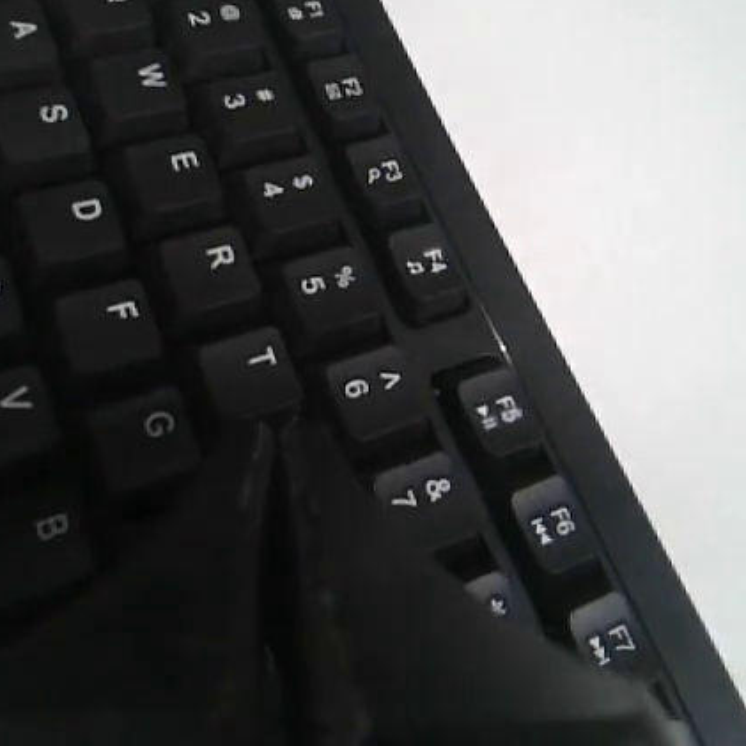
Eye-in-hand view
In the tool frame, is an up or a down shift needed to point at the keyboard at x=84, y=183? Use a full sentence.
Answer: In the gripper's own frame, pointing straight at the keyboard at x=84, y=183 requires the gripper to move up.
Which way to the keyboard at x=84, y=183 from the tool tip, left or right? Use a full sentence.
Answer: To grasp the keyboard at x=84, y=183, the jaws have to slide left.
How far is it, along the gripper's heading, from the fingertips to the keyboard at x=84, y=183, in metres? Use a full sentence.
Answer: Along where the gripper points, the separation between its tips and the keyboard at x=84, y=183 is 0.042 m.
